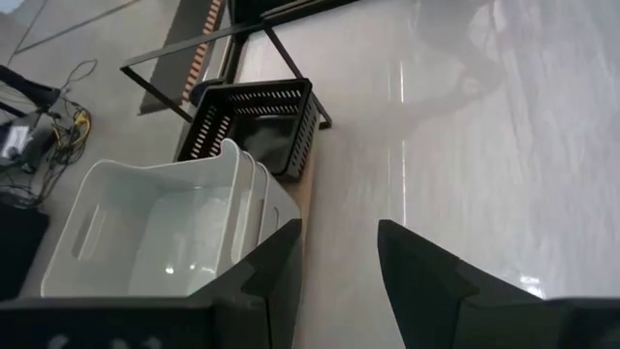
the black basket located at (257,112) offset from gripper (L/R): 8.8 cm to the left
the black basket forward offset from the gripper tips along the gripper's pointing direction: 34.0 cm
